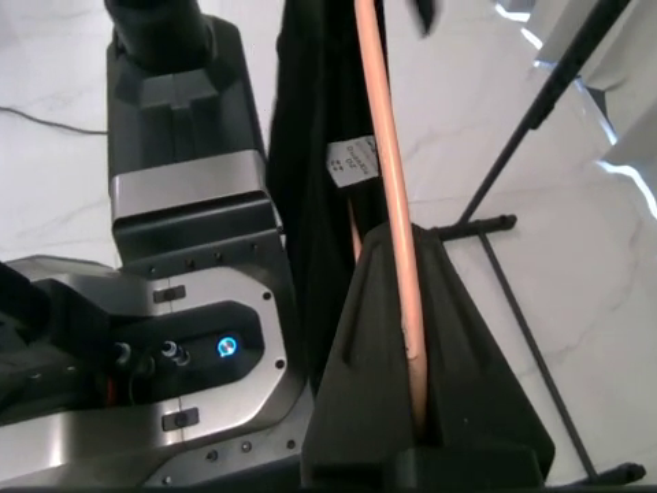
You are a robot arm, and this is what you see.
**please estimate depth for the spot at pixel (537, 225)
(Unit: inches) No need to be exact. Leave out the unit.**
53

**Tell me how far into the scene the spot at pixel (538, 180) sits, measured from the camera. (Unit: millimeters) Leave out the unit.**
1441

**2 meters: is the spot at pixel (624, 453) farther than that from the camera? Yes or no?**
no

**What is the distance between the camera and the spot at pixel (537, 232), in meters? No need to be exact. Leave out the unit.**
1.34

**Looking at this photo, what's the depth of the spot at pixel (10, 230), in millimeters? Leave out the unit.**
1132

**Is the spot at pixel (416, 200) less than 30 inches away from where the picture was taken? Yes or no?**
no

